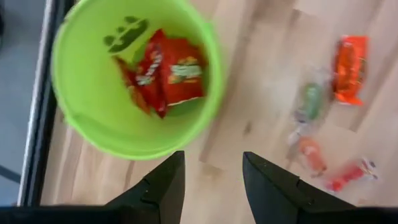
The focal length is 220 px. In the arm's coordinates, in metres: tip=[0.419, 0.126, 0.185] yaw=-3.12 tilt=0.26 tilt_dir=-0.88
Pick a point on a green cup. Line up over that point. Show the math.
Green cup: pixel (99, 127)
Spot straight below the gripper: (225, 117)
Error right in the picture ≈ -0.121 m
Error up in the picture ≈ -0.001 m
Picture right, in the arm's axes = (cos(yaw), sin(yaw)) = (cos(-3.12), sin(-3.12)) = (-1.000, -0.022)
Picture up, in the arm's axes = (-sin(yaw), cos(yaw)) = (0.022, -1.000)
Move = error right × picture right + error up × picture up = -0.121 × (-1.000, -0.022) + (-0.001) × (0.022, -1.000) = (0.121, 0.004) m
Goal = tip + move = (0.419, 0.126) + (0.121, 0.004) = (0.540, 0.130) m
Length of the move = √(0.121² + 0.004²) = 0.121 m
Lined up before moving (within 0.02 m)? 0.121 ≥ 0.02, so no
